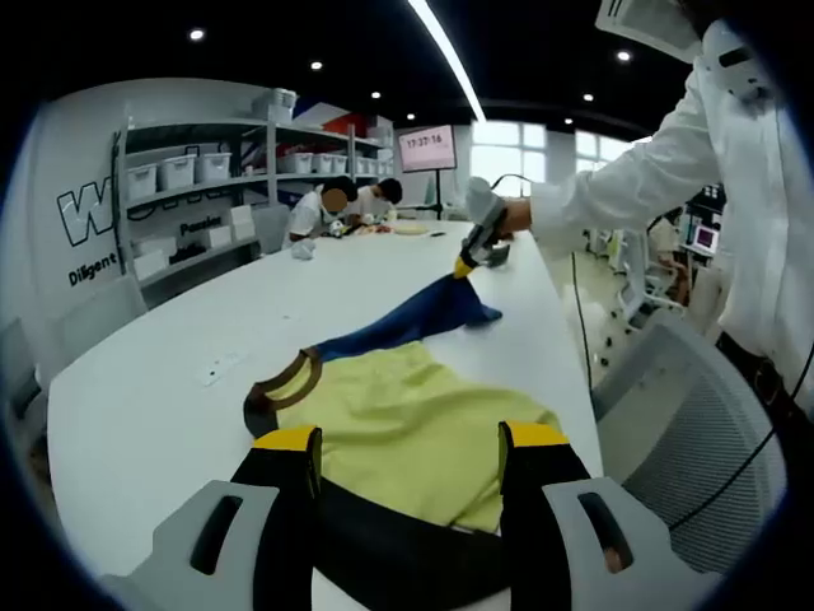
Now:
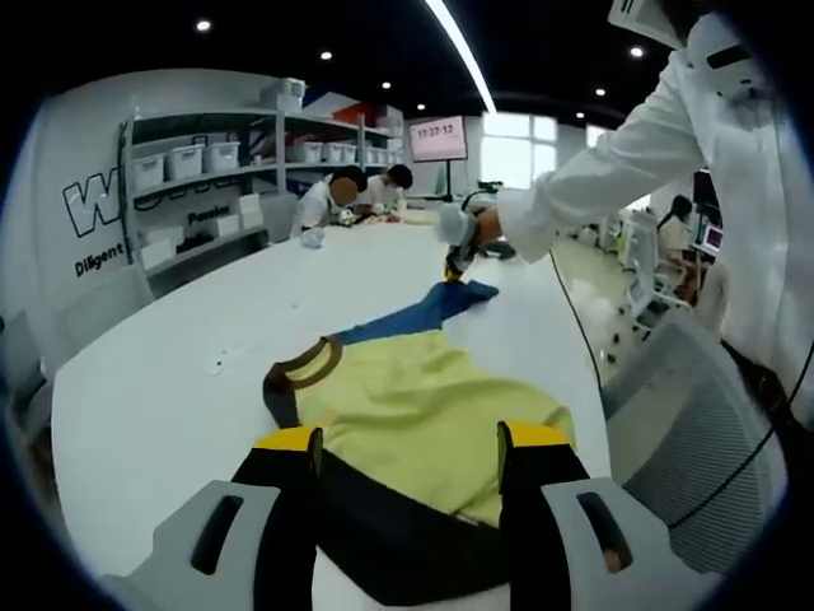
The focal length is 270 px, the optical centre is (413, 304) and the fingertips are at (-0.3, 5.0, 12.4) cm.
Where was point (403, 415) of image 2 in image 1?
[386, 431]
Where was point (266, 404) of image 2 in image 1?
[247, 425]
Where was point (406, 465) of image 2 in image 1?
[392, 481]
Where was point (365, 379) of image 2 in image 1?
[346, 396]
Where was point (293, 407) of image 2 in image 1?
[275, 427]
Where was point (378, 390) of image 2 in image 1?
[359, 406]
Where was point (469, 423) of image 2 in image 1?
[454, 435]
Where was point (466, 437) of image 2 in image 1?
[451, 449]
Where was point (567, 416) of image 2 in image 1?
[555, 421]
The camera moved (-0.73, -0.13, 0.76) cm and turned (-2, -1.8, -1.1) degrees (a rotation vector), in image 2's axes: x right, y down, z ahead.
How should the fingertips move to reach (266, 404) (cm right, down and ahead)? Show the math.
Same point in image 1: (247, 425)
Lens distortion: too large to triangulate
Estimated depth ≈ 27.9 cm
Right of the camera ≈ -18.0 cm
Down from the camera ≈ 12.2 cm
Offset = (right, down, depth) - fingertips = (-18.0, 12.2, 27.9) - (-0.3, 5.0, 12.4) = (-17.7, 7.2, 15.5) cm
Would the fingertips close on that exact spot? no
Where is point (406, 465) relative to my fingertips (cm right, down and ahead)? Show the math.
Same point in image 1: (392, 481)
Lens distortion: too large to triangulate
Estimated depth ≈ 23.2 cm
Right of the camera ≈ -0.7 cm
Down from the camera ≈ 15.8 cm
Offset = (right, down, depth) - fingertips = (-0.7, 15.8, 23.2) - (-0.3, 5.0, 12.4) = (-0.4, 10.8, 10.8) cm
Would the fingertips close on that exact spot? no
